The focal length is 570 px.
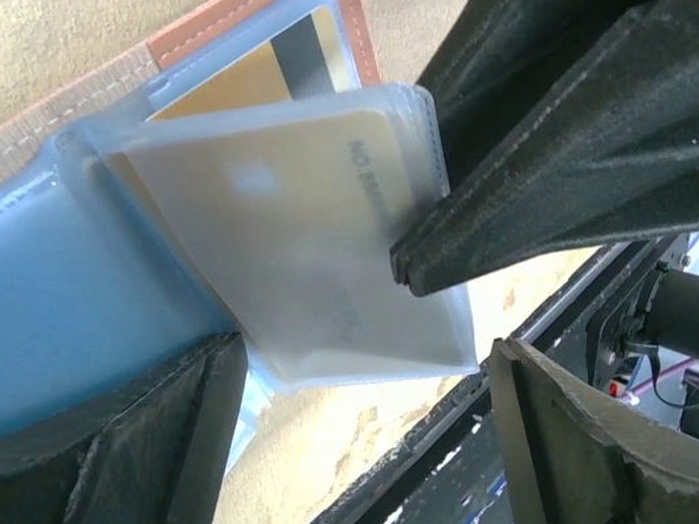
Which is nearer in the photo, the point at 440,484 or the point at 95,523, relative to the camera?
the point at 95,523

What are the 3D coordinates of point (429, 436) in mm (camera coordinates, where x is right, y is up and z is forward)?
(37, -81, 265)

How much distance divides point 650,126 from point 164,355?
11.2 centimetres

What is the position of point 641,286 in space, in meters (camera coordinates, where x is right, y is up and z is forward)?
(0.220, -0.019, 0.414)

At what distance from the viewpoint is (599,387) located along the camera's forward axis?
41.2cm

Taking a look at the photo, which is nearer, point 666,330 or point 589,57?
point 589,57

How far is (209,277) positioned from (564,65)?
0.087m

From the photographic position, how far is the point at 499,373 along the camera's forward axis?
0.445ft

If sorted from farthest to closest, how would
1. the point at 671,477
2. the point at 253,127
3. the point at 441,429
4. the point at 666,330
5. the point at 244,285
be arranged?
the point at 666,330, the point at 441,429, the point at 244,285, the point at 253,127, the point at 671,477

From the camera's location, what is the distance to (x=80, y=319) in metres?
0.121

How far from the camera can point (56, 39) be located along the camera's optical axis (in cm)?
10.9

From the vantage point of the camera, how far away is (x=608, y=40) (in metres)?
0.077

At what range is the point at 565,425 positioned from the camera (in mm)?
87

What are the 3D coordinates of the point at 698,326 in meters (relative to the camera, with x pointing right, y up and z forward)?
(0.258, -0.048, 0.402)

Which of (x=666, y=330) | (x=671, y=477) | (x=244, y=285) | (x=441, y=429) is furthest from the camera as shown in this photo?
(x=666, y=330)

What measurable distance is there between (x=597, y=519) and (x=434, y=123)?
0.064 m

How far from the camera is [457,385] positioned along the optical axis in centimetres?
27.2

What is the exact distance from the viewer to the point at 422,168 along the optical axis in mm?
97

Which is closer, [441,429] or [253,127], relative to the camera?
[253,127]

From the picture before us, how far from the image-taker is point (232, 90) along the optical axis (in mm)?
138

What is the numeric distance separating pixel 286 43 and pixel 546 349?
26.0 cm

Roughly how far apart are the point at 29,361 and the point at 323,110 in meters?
0.077

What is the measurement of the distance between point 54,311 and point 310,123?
2.57 inches
